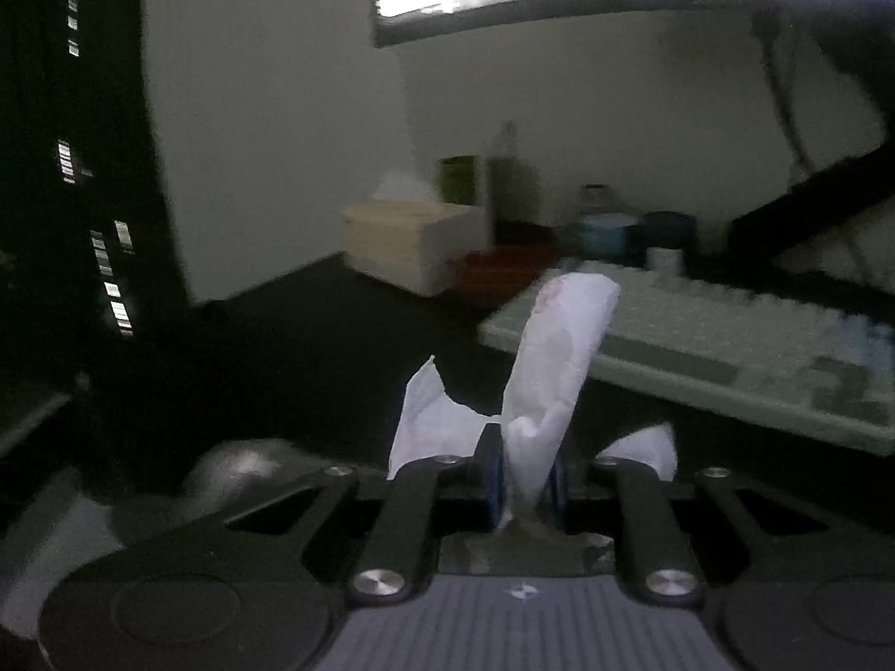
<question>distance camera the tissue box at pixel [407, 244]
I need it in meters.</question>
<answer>0.487 m</answer>
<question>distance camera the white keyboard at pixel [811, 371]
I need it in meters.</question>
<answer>0.304 m</answer>
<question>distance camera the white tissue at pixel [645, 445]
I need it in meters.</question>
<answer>0.126 m</answer>
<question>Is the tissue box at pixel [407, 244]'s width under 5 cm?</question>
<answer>nope</answer>
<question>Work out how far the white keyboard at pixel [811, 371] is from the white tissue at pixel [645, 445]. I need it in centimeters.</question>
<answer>24.4 cm</answer>
